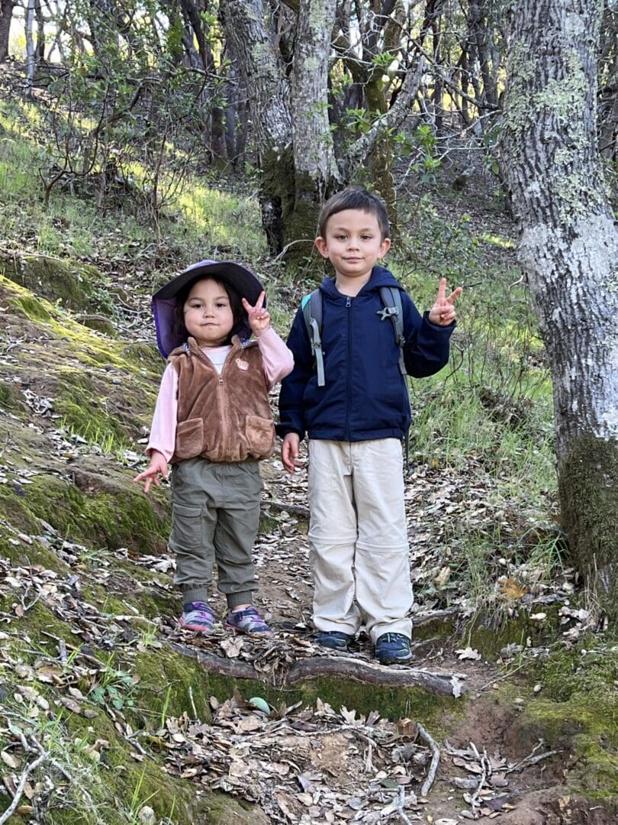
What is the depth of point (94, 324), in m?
7.402
